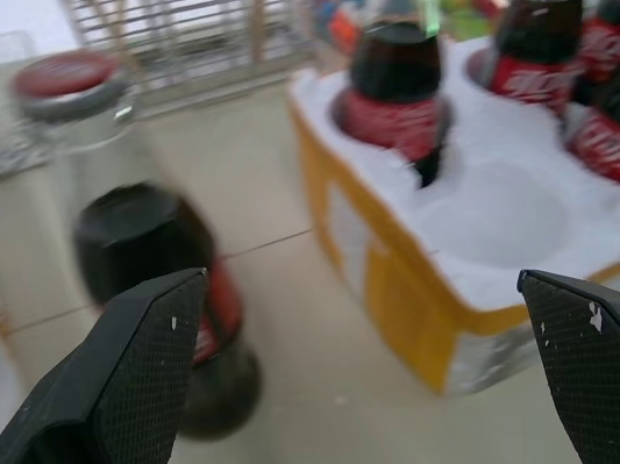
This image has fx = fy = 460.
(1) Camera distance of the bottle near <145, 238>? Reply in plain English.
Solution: Maybe 6.2 inches.
